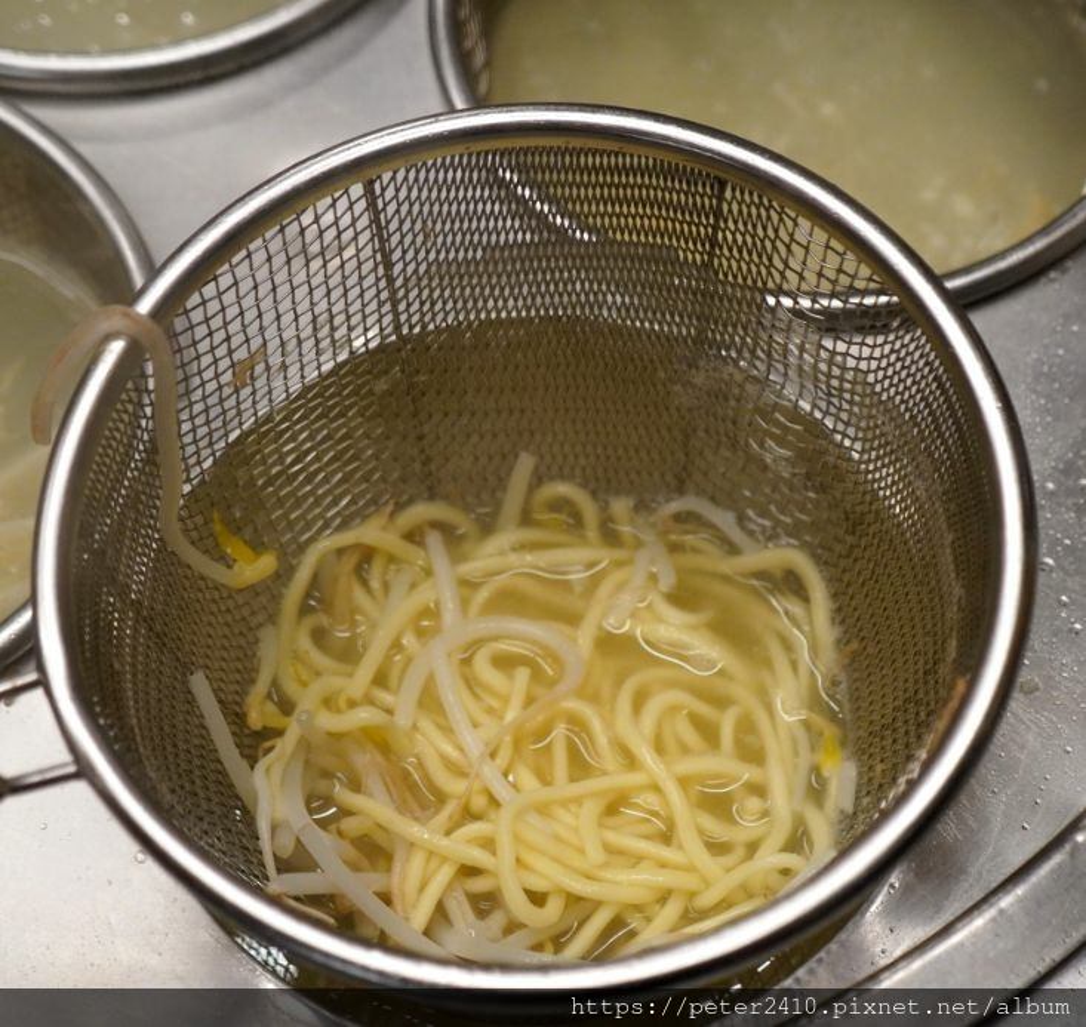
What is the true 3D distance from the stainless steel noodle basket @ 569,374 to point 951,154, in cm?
Approx. 10.8 centimeters
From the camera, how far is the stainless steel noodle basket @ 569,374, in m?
Approx. 0.316 meters
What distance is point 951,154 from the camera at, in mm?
Approx. 376 millimeters
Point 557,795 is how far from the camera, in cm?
Approx. 28.7 centimeters
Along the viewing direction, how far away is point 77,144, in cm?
Approx. 33.0 centimeters
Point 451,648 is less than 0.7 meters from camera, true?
Yes
